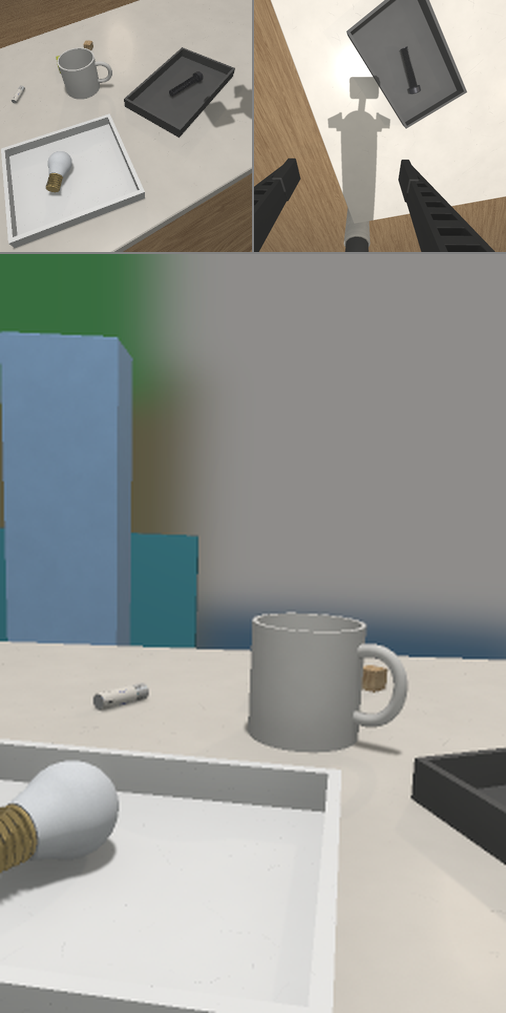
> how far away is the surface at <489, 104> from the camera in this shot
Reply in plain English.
That's 365 mm.
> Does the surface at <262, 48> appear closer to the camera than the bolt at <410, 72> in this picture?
no
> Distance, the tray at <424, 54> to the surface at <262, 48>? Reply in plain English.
Looks like 1310 mm.
